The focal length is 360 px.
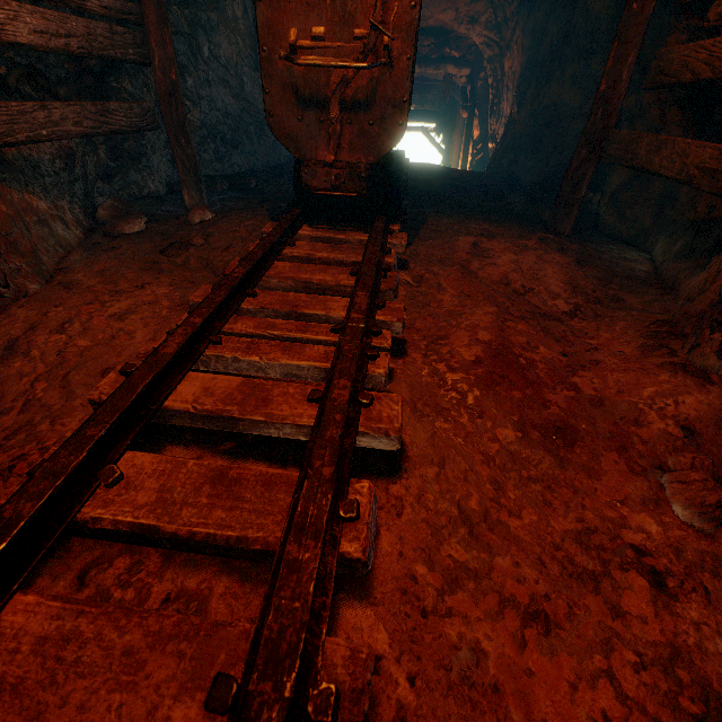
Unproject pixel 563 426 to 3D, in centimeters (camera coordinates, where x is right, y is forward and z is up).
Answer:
(90, 160, -29)

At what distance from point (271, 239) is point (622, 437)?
2.27 metres

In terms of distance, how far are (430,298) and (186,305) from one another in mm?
1734

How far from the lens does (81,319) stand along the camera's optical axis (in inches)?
82.0

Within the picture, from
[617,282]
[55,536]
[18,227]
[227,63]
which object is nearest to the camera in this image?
[55,536]

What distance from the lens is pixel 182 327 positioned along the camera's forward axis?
1.56 metres

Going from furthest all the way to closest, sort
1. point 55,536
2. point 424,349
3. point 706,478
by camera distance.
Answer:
point 424,349 > point 706,478 > point 55,536

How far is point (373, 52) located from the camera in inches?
88.8

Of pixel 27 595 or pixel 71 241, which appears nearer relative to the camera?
pixel 27 595

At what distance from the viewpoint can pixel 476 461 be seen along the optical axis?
4.72 feet

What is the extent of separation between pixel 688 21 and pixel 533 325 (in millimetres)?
3192

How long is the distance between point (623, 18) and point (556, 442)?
3658 mm

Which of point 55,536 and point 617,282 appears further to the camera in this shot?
point 617,282

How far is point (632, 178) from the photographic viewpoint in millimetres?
3994

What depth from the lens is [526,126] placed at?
6.15m

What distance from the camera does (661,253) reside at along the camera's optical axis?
3256 mm

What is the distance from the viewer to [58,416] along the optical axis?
1527 millimetres

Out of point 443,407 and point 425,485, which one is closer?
point 425,485

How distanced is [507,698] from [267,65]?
3.26 metres

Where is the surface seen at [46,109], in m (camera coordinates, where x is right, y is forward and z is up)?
(-2.28, 2.62, 1.82)

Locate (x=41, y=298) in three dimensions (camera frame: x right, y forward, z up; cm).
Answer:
(-200, 226, 39)

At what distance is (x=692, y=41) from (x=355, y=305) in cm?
401

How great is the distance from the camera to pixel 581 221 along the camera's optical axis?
4.57m
